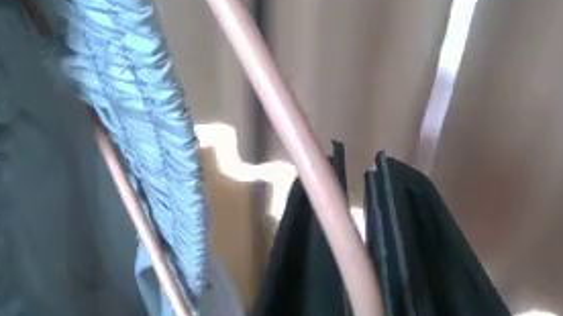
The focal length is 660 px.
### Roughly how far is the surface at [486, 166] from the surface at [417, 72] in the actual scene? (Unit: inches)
about 7.2 inches

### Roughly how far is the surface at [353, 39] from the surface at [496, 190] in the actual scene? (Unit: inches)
about 12.8 inches

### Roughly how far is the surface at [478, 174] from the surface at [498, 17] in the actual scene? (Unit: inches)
about 11.2 inches

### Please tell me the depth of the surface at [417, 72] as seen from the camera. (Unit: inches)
about 38.2 inches

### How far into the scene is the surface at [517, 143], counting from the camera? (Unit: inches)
about 36.9 inches

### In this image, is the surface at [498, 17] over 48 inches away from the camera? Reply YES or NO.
NO

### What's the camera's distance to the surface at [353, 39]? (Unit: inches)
about 40.7 inches

